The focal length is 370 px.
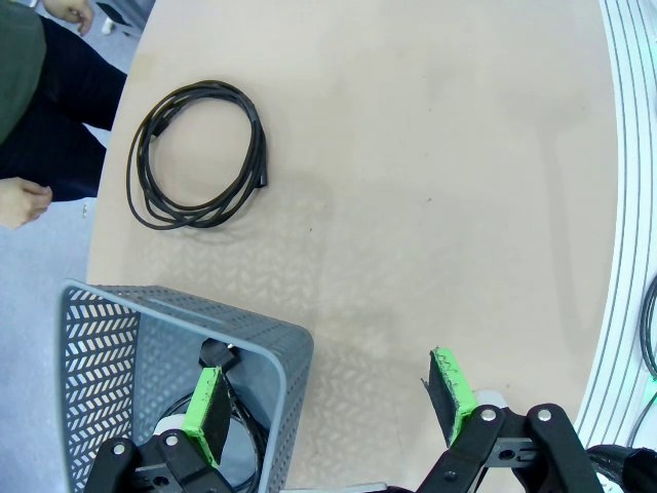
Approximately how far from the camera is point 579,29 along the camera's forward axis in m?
0.307

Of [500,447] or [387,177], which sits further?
[387,177]

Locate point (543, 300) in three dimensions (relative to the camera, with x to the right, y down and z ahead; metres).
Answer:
(0.209, 0.048, 0.318)

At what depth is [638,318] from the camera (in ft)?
0.981

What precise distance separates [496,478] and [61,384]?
45.3 cm

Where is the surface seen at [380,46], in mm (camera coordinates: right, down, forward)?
(55, -214, 347)

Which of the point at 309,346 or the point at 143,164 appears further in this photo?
the point at 143,164

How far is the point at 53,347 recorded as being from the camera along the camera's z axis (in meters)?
0.266

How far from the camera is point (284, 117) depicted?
1.192 ft

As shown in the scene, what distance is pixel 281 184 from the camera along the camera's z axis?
363mm

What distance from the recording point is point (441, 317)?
1.097ft

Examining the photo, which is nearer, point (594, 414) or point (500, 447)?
point (500, 447)

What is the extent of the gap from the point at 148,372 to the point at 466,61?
0.491 m

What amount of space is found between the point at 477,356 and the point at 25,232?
81.58 inches

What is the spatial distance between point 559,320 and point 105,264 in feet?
1.687

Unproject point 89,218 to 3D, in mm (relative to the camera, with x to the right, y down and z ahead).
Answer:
(-1034, -141, 1377)

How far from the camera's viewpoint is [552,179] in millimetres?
317

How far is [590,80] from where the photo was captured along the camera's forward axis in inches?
12.08

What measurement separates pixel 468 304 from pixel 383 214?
118mm

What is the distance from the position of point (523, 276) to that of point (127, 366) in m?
0.434

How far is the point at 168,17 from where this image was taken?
393mm
